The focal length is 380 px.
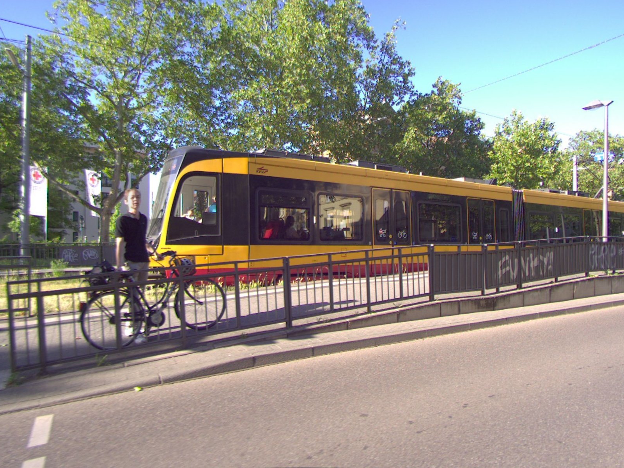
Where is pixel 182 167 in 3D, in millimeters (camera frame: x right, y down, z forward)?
(-2836, -1400, 8337)

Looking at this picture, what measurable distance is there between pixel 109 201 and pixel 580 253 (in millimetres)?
24258

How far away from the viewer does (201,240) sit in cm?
848

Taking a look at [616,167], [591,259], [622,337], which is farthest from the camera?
[616,167]

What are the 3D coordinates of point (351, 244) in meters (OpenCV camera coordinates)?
(1.08, 0.27, 10.48)

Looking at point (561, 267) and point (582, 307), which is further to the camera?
point (561, 267)

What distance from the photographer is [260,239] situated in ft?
29.9

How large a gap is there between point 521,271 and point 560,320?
148 cm

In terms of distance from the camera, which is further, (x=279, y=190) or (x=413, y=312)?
(x=279, y=190)

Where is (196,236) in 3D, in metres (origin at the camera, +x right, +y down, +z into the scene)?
(-2.53, 0.04, 8.38)

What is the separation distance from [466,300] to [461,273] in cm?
48

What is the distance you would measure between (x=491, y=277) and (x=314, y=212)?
20.2ft

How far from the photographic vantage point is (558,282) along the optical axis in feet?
28.9

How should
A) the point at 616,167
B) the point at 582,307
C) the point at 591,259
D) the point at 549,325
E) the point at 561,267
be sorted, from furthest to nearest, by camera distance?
1. the point at 616,167
2. the point at 591,259
3. the point at 561,267
4. the point at 582,307
5. the point at 549,325

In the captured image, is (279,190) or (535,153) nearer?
(279,190)

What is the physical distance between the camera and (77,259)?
1514 centimetres

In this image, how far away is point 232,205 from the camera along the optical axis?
8794mm

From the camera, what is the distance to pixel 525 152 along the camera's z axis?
28.3 meters

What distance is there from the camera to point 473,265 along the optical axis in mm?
7444

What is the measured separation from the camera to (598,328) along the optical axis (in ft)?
21.4

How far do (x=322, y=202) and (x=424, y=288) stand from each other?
568 cm

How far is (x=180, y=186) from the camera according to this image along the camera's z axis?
10418 mm

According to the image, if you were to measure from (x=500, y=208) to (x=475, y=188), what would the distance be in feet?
5.31
